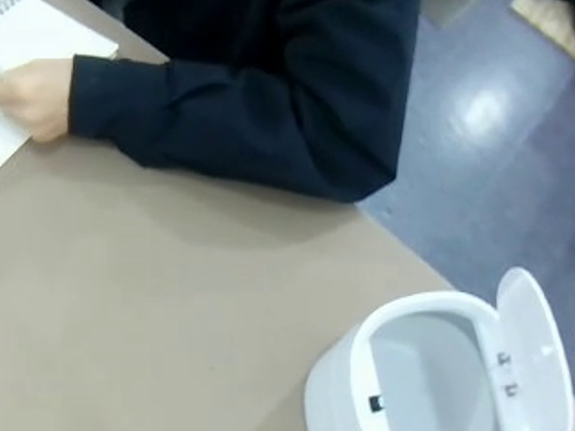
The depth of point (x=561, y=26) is 2.09 metres.
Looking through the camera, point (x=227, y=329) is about 0.55 metres away.
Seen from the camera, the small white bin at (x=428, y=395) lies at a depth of 0.56 metres.
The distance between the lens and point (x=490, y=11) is 2.07 metres.
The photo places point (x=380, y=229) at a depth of 0.62 metres.
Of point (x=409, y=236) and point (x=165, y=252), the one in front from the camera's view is point (x=165, y=252).
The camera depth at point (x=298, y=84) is 0.58 metres.
